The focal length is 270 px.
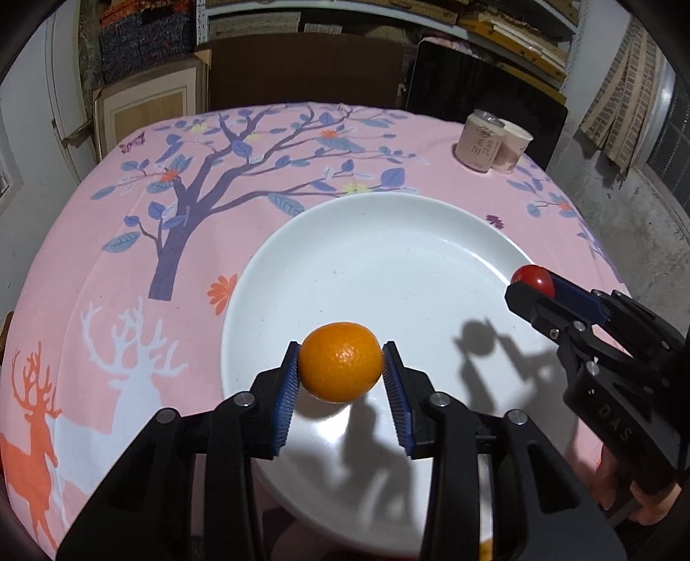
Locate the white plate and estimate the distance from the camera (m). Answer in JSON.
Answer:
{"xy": [388, 242], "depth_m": 0.214}

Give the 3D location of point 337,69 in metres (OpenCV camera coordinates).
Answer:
(-0.017, -0.906, 0.849)

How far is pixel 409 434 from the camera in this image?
0.064 meters

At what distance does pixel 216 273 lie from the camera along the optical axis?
188 mm

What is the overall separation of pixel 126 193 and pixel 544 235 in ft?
1.800

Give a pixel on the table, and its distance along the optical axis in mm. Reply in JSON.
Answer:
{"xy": [130, 259], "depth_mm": 184}

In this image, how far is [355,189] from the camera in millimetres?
272

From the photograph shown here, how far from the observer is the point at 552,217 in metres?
0.313

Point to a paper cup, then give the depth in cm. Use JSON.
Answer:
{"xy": [513, 147], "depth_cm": 32.2}

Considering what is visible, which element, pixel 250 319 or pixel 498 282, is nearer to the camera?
pixel 250 319

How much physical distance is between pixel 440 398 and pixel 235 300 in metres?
0.113

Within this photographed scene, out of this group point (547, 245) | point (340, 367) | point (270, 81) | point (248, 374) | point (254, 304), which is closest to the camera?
point (340, 367)

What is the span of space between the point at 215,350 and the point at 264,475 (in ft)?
0.298

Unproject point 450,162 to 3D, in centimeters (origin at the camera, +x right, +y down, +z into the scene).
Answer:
(16.6, -18.7, 35.1)

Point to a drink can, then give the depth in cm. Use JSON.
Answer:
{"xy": [479, 145], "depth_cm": 31.8}

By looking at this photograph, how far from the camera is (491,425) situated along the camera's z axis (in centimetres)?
6.4

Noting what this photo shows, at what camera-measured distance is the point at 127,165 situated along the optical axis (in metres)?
0.269

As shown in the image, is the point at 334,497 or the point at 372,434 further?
the point at 372,434

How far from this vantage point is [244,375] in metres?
0.123

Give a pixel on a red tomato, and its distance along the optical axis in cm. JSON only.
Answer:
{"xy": [533, 278], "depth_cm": 12.0}

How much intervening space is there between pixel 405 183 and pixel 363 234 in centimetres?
12.9

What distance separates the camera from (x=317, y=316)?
173mm
